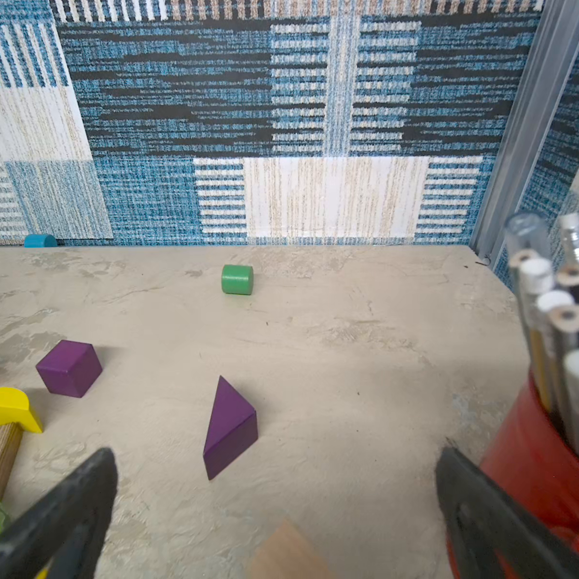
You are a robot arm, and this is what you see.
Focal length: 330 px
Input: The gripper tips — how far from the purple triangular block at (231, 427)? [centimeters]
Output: 11.8 centimeters from the fingertips.
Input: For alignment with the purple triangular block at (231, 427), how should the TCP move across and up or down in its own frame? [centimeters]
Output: It's 3.0 centimeters to the left and 7.7 centimeters down in the gripper's frame.
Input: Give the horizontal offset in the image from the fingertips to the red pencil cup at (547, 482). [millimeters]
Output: Probably 88 millimeters to the right.
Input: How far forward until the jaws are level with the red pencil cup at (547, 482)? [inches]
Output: 0.3 inches.
